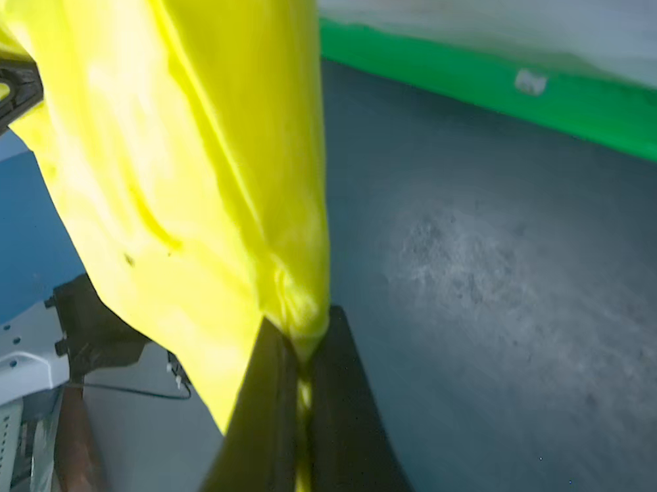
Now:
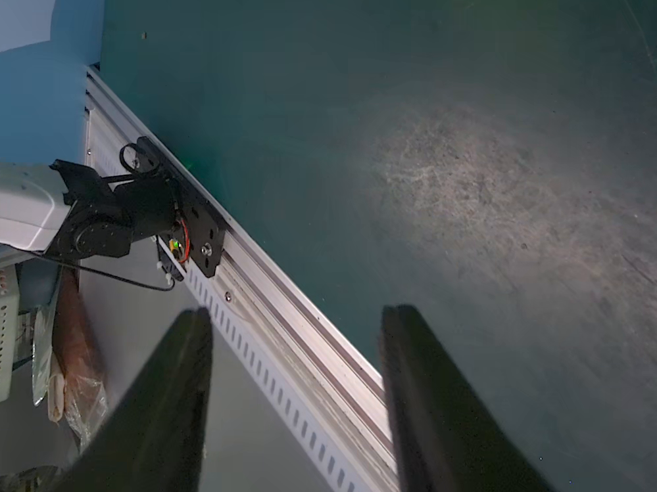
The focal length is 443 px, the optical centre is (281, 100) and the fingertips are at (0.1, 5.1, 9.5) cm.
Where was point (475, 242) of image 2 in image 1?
[471, 340]
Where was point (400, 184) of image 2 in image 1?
[400, 283]
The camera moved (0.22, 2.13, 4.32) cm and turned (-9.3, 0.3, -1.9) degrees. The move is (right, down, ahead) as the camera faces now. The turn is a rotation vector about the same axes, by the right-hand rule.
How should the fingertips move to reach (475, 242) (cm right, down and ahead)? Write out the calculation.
Same point in image 1: (471, 340)
Lens distortion: small, but non-square pixels can throw off triangulation
Depth by eye ≈ 26.4 cm
Right of the camera ≈ 11.6 cm
Down from the camera ≈ 7.9 cm
Offset = (right, down, depth) - fingertips = (11.6, 7.9, 26.4) - (0.1, 5.1, 9.5) = (11.5, 2.8, 16.9) cm
Between the fingers? no
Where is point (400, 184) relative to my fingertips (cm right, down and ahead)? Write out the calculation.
Same point in image 1: (400, 283)
Lens distortion: small, but non-square pixels can throw off triangulation
Depth by eye ≈ 29.9 cm
Right of the camera ≈ 8.0 cm
Down from the camera ≈ 5.3 cm
Offset = (right, down, depth) - fingertips = (8.0, 5.3, 29.9) - (0.1, 5.1, 9.5) = (7.9, 0.2, 20.4) cm
Between the fingers? no
